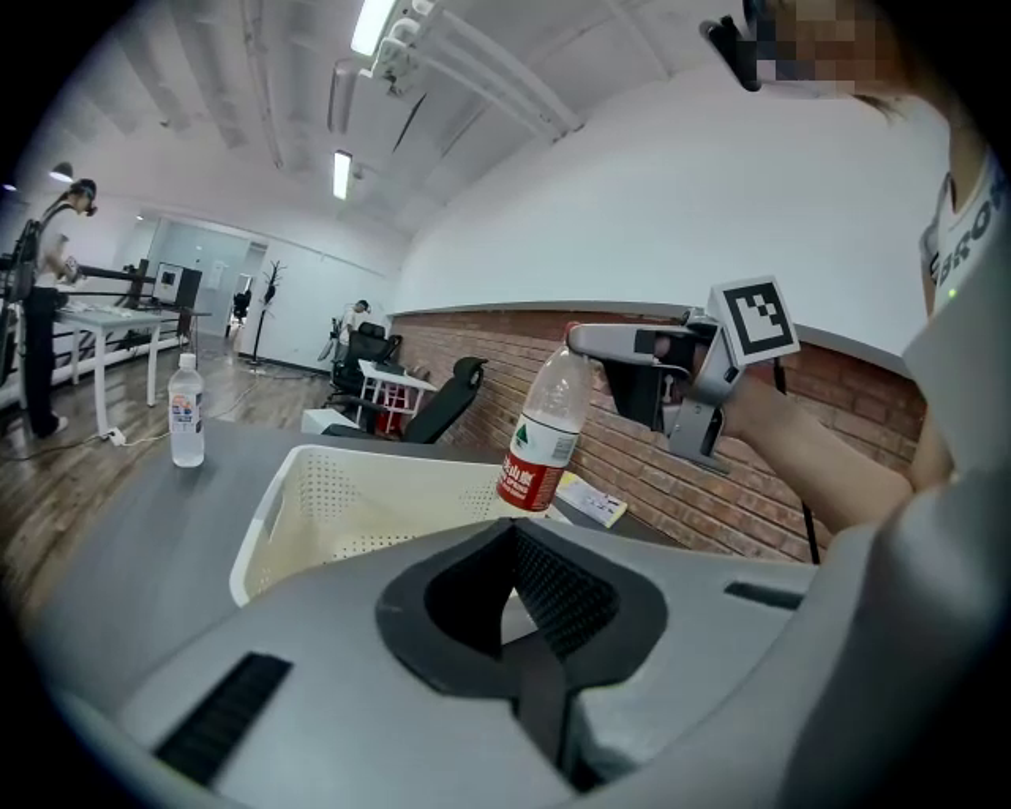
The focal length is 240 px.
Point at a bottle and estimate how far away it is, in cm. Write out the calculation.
Location: (541, 435)
Endpoints: (519, 419), (577, 439)
Span in the image = sqrt((577 - 519)^2 + (439 - 419)^2) = 61 px
True span: about 6.1 cm
Distance from the camera = focal length * true span / span in the image = 240 * 6.1 / 61 = 24.0 cm
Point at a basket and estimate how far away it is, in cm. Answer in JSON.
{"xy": [340, 506], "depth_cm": 30.7}
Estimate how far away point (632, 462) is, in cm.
76.2
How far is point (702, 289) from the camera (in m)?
0.542
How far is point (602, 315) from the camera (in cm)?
94.0
